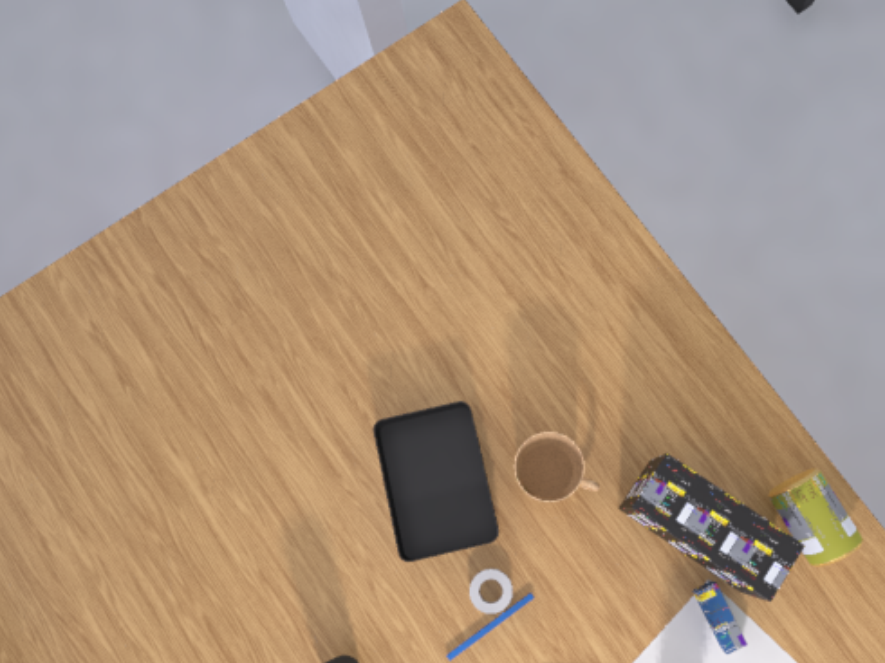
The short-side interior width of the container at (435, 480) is 131 millimeters.
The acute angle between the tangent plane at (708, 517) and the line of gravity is 90 deg.
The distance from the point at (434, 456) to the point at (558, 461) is 173 millimeters.
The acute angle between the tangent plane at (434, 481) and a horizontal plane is 0 deg.
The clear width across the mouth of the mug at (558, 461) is 86 millimeters.
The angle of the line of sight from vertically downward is 16 deg.
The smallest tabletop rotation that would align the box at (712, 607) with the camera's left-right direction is 66 deg.
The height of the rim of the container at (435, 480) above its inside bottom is 41 millimeters.
